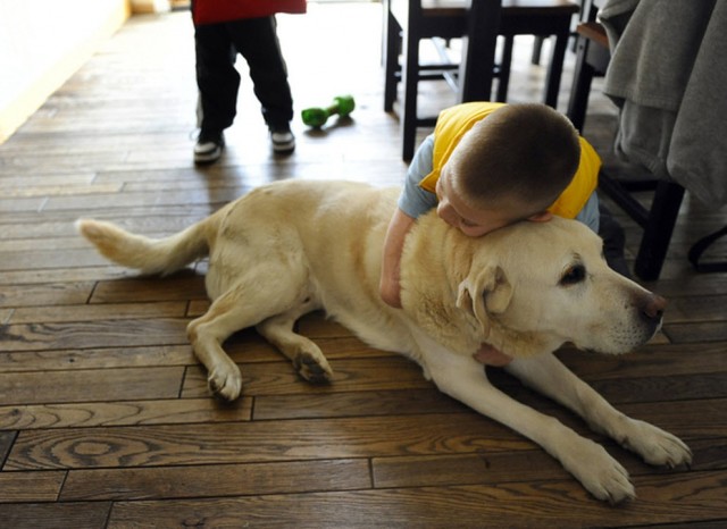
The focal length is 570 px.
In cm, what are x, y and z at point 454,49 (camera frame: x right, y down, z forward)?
(75, -177, 471)

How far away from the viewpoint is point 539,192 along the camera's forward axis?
115cm

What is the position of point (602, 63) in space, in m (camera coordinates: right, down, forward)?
(0.98, -0.82, 2.35)

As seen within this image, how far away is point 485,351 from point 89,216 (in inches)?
78.0

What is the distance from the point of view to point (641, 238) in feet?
7.80

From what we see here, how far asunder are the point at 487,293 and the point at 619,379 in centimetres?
68

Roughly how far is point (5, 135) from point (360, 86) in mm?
2306

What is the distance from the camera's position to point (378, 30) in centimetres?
555

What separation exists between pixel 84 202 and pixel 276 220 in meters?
1.35

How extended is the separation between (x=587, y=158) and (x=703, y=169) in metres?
0.41

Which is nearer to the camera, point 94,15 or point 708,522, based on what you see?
point 708,522

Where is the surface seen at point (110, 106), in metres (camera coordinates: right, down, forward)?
(-1.72, -1.08, 3.91)

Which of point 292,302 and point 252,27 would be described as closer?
point 292,302

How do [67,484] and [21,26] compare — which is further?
[21,26]

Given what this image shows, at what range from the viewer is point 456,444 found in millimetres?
1521

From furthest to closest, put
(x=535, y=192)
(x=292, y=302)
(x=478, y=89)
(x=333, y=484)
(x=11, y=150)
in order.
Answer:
(x=11, y=150)
(x=478, y=89)
(x=292, y=302)
(x=333, y=484)
(x=535, y=192)

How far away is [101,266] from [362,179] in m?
1.29

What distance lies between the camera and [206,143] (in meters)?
3.15

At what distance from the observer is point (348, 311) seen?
1912mm

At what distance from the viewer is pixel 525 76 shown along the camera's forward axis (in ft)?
14.4

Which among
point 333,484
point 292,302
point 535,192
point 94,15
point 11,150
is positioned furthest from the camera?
point 94,15

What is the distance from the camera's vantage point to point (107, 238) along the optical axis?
6.52 feet

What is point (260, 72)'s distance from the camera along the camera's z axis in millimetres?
3059
